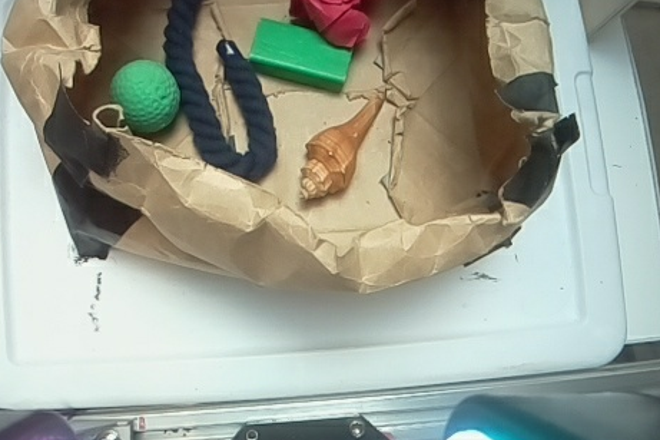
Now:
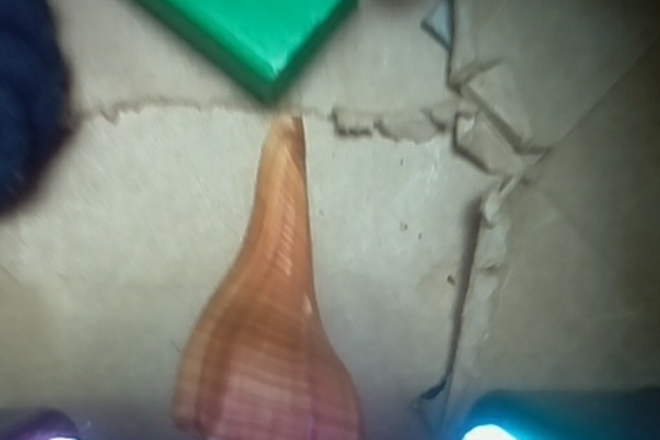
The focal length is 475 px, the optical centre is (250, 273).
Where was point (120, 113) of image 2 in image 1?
[279, 94]
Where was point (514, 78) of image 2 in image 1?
[404, 77]
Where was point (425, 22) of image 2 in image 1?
[374, 61]
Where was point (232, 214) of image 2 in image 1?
[316, 123]
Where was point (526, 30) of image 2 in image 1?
[407, 62]
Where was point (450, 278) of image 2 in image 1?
[387, 140]
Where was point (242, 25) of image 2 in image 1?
[319, 65]
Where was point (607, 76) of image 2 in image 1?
[436, 74]
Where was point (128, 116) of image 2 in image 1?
[281, 95]
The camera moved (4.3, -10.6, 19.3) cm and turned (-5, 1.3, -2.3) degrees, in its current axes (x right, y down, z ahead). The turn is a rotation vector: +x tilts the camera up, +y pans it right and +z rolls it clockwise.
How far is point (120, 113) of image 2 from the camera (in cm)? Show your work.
Same point in image 1: (279, 94)
Lens distortion: small
With the camera's turn undone = (279, 94) rotated by (5, -1.3, 2.3) degrees = (277, 46)
Parallax in x = 277 − 120 = 157 px
Pixels from centre = 277 − 250 = 27 px
Depth = (focal length × move right − pixels from centre × move ahead) ÷ parallax = (475 × 4.3 − 27 × 19.3) ÷ 157 = (2042.5 − 521.1) ÷ 157 = 1521.4 ÷ 157 = 9.7 cm
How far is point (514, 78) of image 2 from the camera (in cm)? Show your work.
Same point in image 1: (404, 77)
Lens distortion: too large to triangulate
Depth ≈ 9.2 cm
